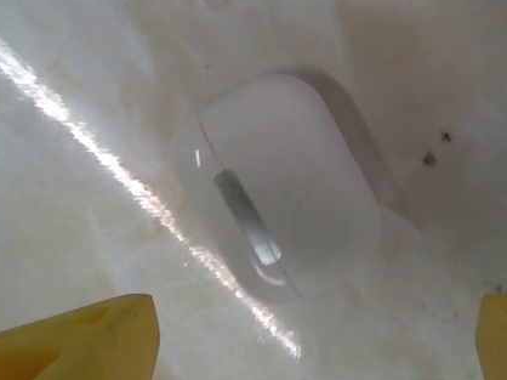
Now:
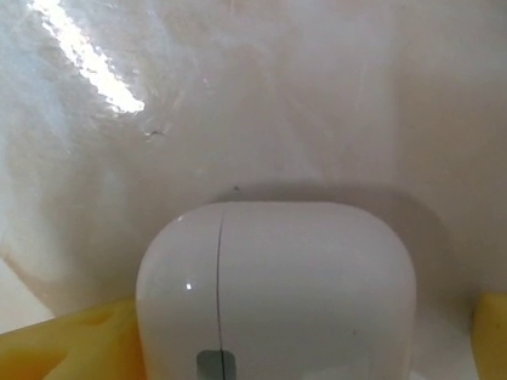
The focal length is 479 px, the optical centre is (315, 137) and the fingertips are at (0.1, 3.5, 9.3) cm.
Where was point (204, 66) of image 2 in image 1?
[230, 21]
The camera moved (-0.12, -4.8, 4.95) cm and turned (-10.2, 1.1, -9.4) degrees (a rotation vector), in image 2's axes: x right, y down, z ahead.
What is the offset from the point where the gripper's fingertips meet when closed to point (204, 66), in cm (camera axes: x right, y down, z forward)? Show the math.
Match in image 1: (230, 21)
Lens distortion: small
Corrected for the turn = (230, 21) rotated by (10.2, -1.1, 9.4) degrees = (243, -89)
Parallax in y = -89 - 66 = -155 px
Pixels from centre = -89 - 137 = -226 px
Depth = (focal length × move down - pixels from centre × move ahead) / parallax = (479 × (-4.8) - (-226) × 4.95) / (-155) = (-2299.2 - (-1118.7)) / (-155) = -1180.5 / (-155) = 7.6 cm
Right of the camera = (x - centre x) × depth / focal length = (204 - 315) × 7.6 / 479 = -1.8 cm
Down from the camera = (y - centre y) × depth / focal length = (66 - 137) × 7.6 / 479 = -1.1 cm
Offset = (right, down, depth) - fingertips = (-1.8, -1.1, 7.6) - (0.1, 3.5, 9.3) = (-1.9, -4.6, -1.7) cm
If I closed now, would that point be between the fingertips? no
